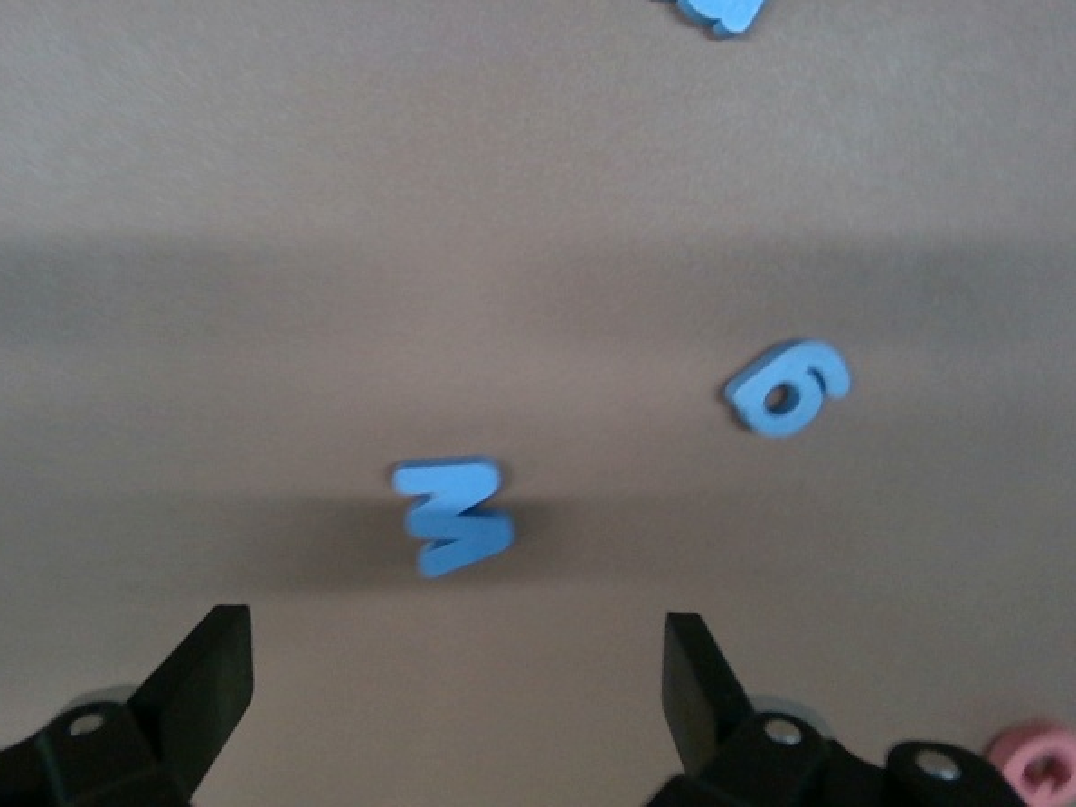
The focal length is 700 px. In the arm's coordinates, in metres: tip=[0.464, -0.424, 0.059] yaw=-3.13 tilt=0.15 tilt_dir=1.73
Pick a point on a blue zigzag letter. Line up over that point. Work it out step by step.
Blue zigzag letter: at (454, 518)
Spot straight below the gripper: (466, 532)
Offset right in the image ≈ -0.003 m
Offset up in the image ≈ 0.005 m
Image right, in the arm's axes = (cos(yaw), sin(yaw)) = (cos(-3.13), sin(-3.13)) = (-1.000, -0.012)
Image up, in the arm's axes = (-sin(yaw), cos(yaw)) = (0.012, -1.000)
Move = offset right × image right + offset up × image up = -0.003 × (-1.000, -0.012) + 0.005 × (0.012, -1.000) = (0.003, -0.005) m
New position = tip + move = (0.464, -0.424) + (0.003, -0.005) = (0.467, -0.429) m
Distance to move = √(0.003² + (-0.005)²) = 0.006 m
Already lined up (within 0.02 m)? 0.006 < 0.02, so yes
